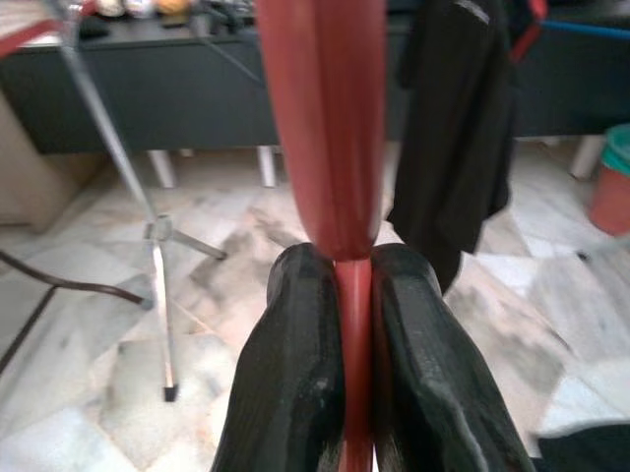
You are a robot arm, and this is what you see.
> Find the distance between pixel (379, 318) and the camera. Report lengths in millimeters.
about 71 mm
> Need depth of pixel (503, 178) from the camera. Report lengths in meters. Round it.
about 0.55 m
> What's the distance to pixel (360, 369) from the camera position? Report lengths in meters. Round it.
about 0.07 m
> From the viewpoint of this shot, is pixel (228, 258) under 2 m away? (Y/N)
Y
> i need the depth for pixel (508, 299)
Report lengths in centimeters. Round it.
about 103 cm
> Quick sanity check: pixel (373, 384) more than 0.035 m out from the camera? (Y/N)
Y
